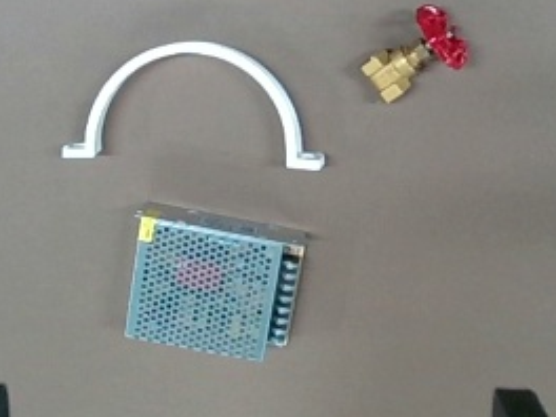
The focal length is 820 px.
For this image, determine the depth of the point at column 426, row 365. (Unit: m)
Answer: 0.674 metres
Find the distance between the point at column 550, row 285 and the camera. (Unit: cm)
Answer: 64.7 centimetres
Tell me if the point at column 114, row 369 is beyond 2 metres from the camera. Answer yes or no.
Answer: no
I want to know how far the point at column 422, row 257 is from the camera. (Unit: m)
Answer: 0.649 metres
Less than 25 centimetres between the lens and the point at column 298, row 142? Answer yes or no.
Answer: no
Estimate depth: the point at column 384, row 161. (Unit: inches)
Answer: 24.8 inches
